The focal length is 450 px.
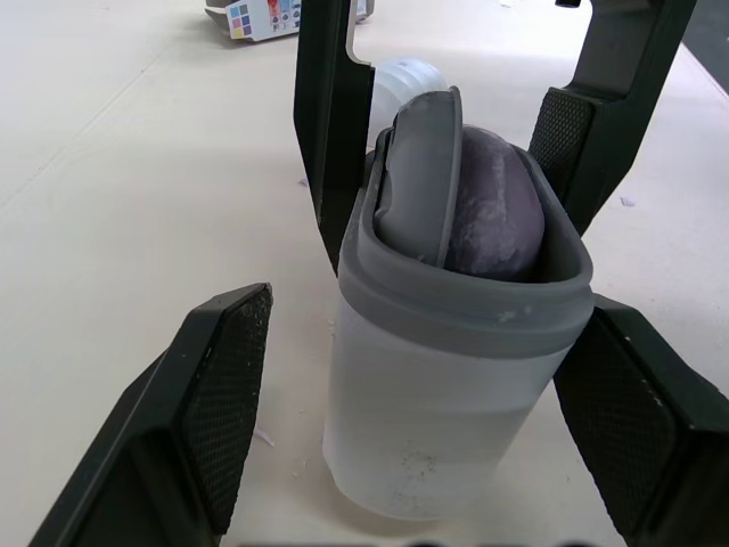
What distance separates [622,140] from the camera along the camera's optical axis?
9.0cm

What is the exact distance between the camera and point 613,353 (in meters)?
0.072

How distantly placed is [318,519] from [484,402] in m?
0.053

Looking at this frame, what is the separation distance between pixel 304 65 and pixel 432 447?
0.079 metres

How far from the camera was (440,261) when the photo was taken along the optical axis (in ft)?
0.221

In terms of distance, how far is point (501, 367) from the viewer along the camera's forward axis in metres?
0.068

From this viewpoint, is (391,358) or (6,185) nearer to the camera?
(391,358)

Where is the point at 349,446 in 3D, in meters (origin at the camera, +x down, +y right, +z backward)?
(0.034, -0.003, -0.089)

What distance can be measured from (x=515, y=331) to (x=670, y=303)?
131mm

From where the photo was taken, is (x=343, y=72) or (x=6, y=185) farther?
(x=6, y=185)

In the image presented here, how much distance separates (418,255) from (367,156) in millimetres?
44

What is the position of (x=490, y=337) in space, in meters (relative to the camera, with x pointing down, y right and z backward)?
(0.009, 0.018, -0.064)

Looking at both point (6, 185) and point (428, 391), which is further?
point (6, 185)

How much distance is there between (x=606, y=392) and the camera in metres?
0.074

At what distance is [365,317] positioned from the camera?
68 millimetres

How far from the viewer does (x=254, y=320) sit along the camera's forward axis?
0.089 meters

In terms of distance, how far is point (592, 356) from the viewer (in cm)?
7.8
